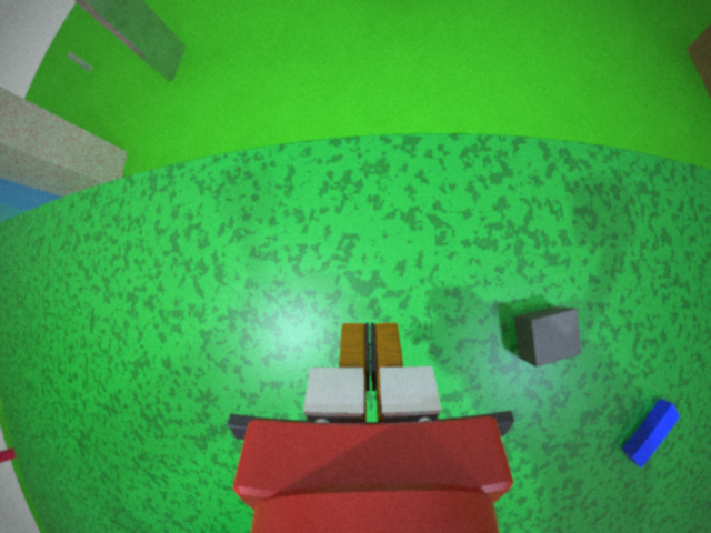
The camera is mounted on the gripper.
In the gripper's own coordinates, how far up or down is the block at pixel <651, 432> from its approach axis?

12.2 cm down.

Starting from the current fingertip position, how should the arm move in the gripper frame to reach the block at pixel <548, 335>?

That's 12.9 cm to the right, 3.5 cm down and 2.7 cm forward.

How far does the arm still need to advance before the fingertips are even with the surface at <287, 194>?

About 15.0 cm.

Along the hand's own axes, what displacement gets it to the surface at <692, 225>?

Go 36.4 cm to the right, 4.0 cm up and 8.7 cm forward.

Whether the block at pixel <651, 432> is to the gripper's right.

Yes

